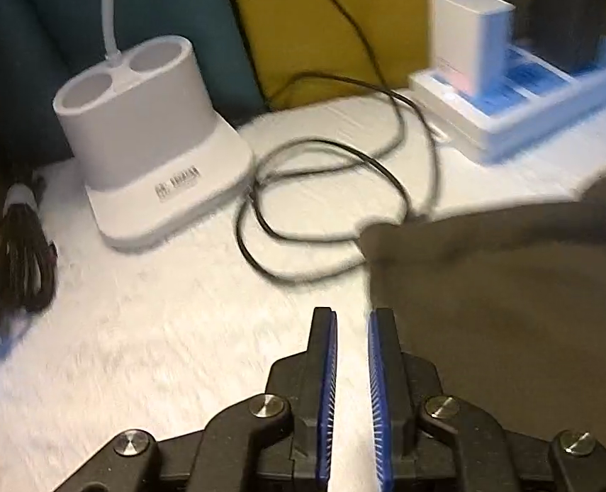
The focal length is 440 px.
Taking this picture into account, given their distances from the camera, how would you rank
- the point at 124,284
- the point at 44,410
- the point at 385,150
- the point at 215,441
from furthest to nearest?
1. the point at 385,150
2. the point at 124,284
3. the point at 44,410
4. the point at 215,441

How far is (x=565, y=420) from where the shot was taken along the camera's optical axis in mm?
129

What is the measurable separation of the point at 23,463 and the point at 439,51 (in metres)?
0.319

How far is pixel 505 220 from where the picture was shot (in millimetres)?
178

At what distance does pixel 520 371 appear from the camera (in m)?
0.145

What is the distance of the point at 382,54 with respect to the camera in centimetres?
26.4

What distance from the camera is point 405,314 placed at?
0.173 m

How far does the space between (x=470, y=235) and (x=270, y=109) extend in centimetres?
17.7

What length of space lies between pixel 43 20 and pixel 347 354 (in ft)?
0.827

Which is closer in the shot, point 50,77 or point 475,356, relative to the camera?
point 475,356

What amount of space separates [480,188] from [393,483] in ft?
0.611

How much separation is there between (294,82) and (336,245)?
0.451 feet

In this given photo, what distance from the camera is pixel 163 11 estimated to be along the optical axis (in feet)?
0.722

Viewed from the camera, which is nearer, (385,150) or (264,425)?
(264,425)

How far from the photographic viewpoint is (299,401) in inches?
3.29

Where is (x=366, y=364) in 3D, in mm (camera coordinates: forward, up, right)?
(171, -48, 25)

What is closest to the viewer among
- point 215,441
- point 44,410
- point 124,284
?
point 215,441

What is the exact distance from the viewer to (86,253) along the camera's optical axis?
23.5 centimetres

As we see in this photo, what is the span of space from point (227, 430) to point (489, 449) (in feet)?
0.153

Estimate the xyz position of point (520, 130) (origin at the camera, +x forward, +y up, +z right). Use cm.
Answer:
(22.2, 6.6, 12.5)

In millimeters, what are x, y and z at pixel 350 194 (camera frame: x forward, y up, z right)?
(231, 27, 25)

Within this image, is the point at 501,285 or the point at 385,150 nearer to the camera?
the point at 501,285

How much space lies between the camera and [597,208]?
17.1 centimetres
